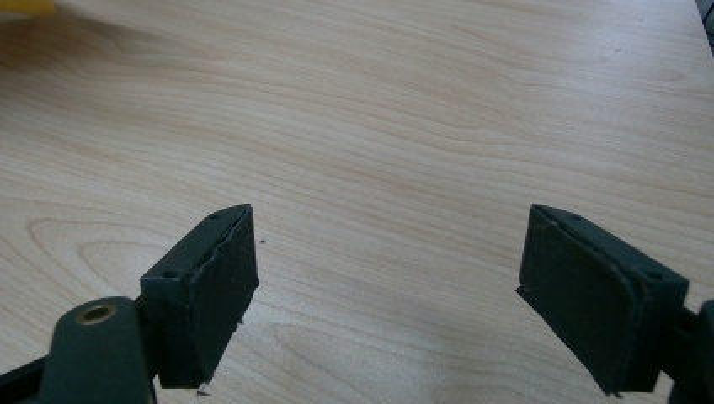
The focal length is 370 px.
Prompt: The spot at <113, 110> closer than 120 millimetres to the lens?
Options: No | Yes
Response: No

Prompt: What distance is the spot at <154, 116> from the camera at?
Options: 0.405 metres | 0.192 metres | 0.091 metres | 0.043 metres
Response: 0.192 metres

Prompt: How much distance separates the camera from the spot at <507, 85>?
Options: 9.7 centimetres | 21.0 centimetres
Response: 21.0 centimetres

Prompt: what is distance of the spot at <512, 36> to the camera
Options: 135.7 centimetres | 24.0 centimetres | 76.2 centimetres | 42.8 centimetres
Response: 24.0 centimetres

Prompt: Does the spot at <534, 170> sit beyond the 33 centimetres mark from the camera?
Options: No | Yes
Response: No

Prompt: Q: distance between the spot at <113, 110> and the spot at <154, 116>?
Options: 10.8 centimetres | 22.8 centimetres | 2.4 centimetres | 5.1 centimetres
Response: 2.4 centimetres

